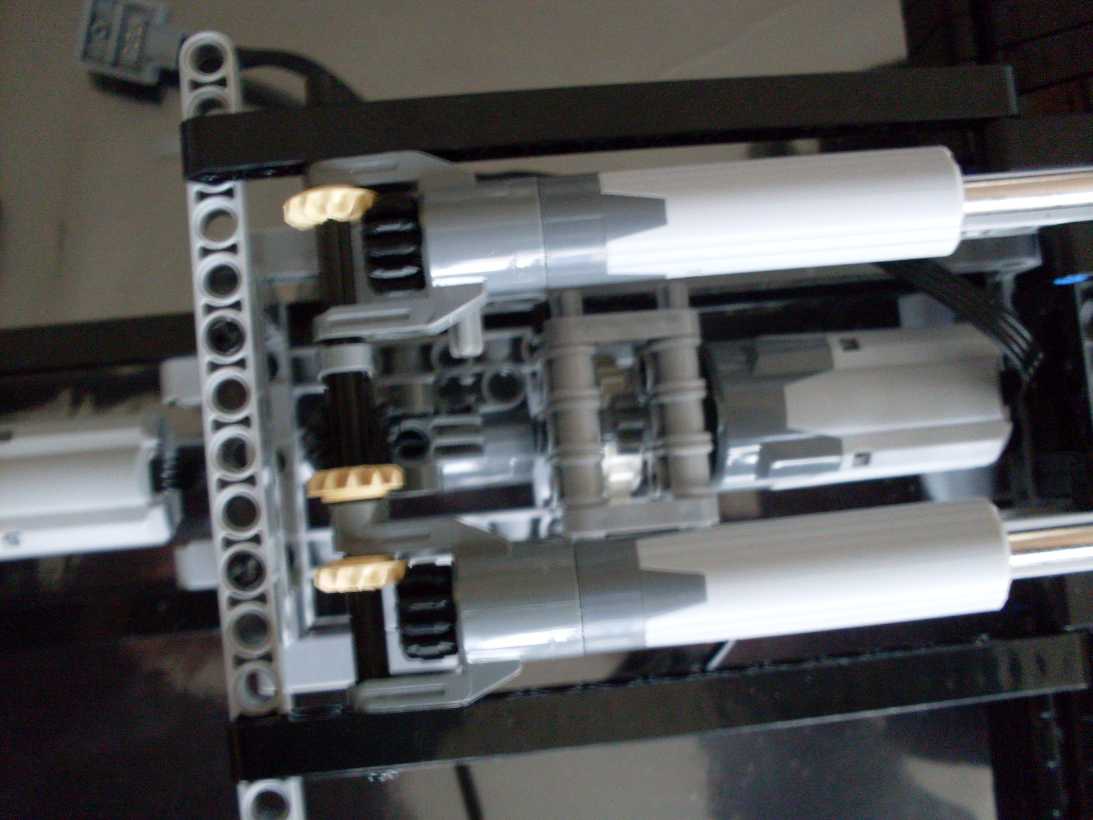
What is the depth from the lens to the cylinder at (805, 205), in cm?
16.1
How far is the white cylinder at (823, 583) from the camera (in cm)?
15.6
